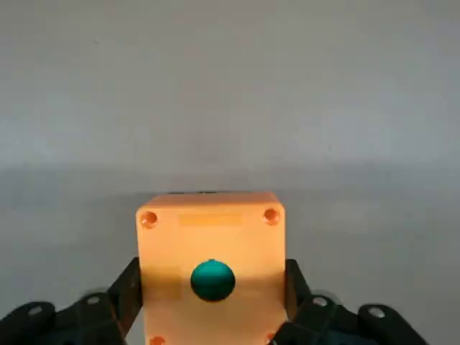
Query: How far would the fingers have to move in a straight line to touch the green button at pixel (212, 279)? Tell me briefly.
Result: The green button at pixel (212, 279) lies roughly 1.6 cm from the fingertips.
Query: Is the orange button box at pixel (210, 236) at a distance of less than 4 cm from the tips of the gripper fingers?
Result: Yes
